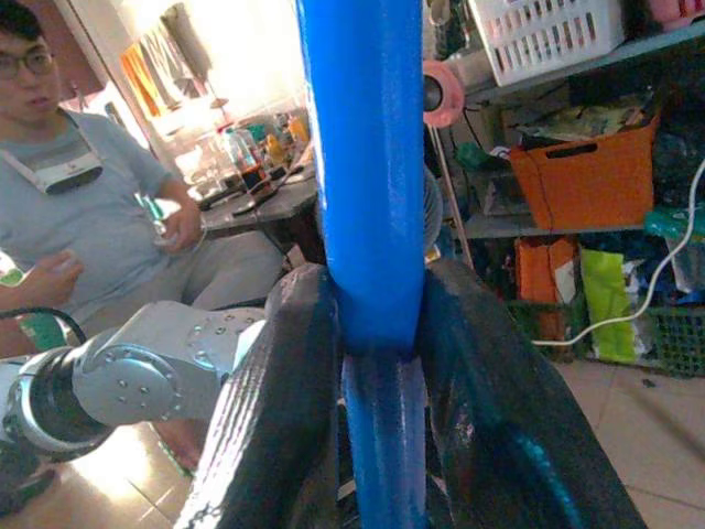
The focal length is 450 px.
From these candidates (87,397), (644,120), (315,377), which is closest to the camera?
(315,377)

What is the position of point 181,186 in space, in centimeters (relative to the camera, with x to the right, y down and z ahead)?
(-50.5, -20.5, 129.3)

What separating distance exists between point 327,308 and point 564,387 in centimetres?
3.9

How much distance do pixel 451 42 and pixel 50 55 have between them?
960mm

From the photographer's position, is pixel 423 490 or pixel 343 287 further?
pixel 423 490

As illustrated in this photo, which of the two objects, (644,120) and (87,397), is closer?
(87,397)

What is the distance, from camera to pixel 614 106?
0.99 meters

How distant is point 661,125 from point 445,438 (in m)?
1.06

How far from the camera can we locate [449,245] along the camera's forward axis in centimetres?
132.2

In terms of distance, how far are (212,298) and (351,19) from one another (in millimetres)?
1004

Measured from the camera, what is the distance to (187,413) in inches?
10.14

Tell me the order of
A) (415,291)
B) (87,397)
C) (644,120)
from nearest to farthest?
(415,291) < (87,397) < (644,120)

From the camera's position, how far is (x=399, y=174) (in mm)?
73

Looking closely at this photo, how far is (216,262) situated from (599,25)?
0.94 m

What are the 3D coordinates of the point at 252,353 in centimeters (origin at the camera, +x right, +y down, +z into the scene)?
(-1.6, 1.5, 6.8)

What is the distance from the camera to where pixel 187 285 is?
1124 mm

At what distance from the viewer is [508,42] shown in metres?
0.87

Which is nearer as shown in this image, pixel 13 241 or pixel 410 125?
pixel 410 125

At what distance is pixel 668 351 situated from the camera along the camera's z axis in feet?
3.45

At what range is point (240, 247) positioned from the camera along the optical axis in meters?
1.11

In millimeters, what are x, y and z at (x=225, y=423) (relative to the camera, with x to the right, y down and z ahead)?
(-18, 23, 60)

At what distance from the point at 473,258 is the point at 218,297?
0.74 metres

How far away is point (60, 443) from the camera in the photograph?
27.3 cm
